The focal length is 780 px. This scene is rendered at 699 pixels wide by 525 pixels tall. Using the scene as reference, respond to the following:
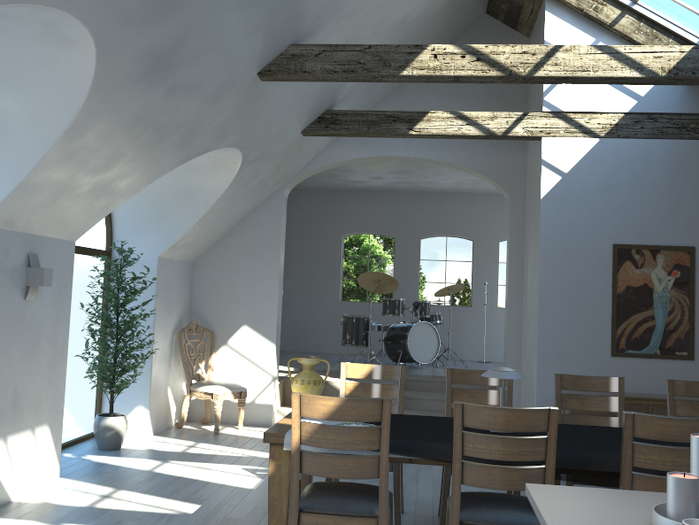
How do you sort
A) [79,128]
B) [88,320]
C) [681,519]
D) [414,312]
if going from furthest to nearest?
[414,312] → [88,320] → [79,128] → [681,519]

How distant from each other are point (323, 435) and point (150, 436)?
15.7 feet

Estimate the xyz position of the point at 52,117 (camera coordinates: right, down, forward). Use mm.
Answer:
(-1725, -843, 4519)

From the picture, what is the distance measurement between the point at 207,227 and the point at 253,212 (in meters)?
0.88

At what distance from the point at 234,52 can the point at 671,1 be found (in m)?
4.12

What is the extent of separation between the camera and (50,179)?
4.93m

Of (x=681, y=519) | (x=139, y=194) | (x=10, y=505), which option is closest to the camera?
(x=681, y=519)

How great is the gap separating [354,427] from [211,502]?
7.67 feet

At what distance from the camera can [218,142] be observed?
6.44 metres

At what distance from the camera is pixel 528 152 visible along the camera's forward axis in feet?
28.2

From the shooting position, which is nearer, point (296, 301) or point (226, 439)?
point (226, 439)

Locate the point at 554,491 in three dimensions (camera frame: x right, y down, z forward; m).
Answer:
(0.63, 0.71, 2.45)

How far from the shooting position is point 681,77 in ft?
18.0

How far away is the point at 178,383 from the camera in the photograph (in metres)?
8.73

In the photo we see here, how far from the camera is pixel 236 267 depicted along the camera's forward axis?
9.05m

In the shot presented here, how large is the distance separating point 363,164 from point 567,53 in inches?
237

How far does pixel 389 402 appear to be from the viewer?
11.8 feet

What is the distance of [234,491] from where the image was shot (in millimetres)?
5852

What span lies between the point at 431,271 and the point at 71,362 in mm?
7946

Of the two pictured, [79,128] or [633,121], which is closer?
[79,128]

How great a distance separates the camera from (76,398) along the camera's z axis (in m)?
7.40

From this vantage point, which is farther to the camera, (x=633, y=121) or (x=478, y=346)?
(x=478, y=346)

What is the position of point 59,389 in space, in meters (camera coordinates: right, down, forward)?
(-2.19, 0.95, 5.92)
